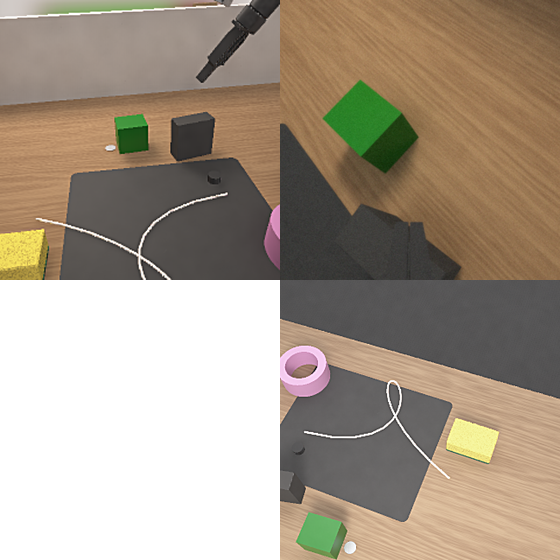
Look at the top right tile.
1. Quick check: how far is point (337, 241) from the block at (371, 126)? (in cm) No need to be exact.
11
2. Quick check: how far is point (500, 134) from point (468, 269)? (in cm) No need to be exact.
14
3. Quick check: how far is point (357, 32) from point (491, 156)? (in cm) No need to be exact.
27
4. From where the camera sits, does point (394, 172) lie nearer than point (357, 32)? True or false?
True
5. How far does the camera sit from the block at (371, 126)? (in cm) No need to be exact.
27
